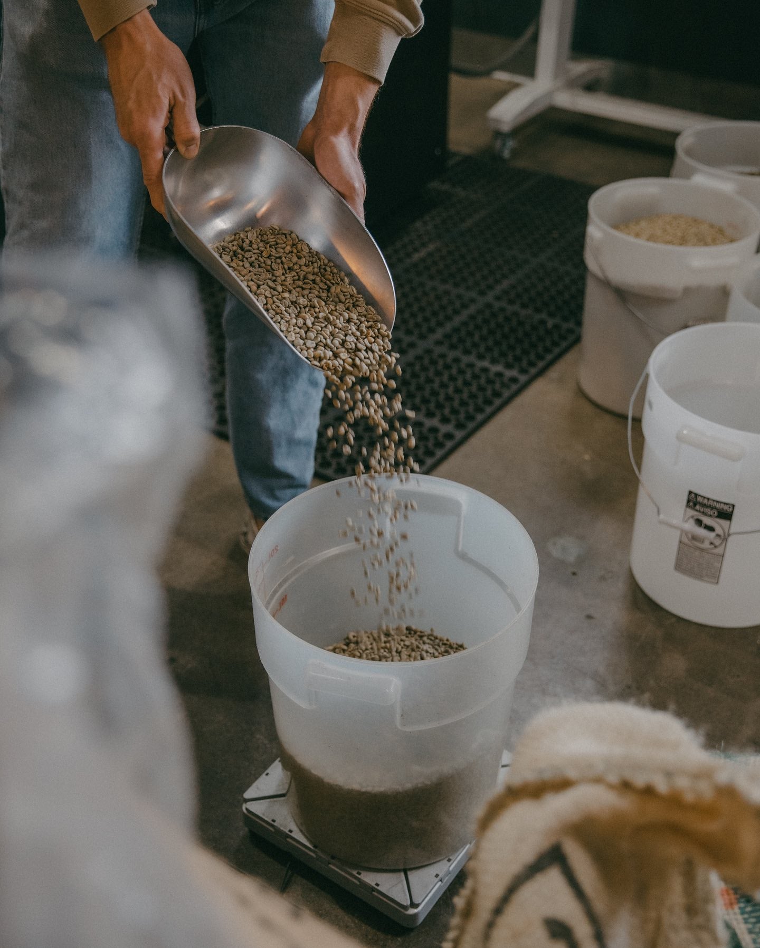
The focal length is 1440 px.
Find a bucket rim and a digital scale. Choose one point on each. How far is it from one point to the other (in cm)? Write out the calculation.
Bucket rim: at (401, 664), depth ~ 165.0 cm
Digital scale: at (357, 880), depth ~ 183.6 cm
Difference across the image ~ 30.4 cm
Depth difference = 183.6 - 165.0 = 18.6 cm
Total distance = sqrt(difference across the image**2 + depth difference**2) = sqrt(30.4**2 + 18.6**2) = 35.6 cm
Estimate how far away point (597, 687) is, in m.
2.133
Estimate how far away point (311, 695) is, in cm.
172.0
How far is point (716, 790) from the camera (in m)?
1.156
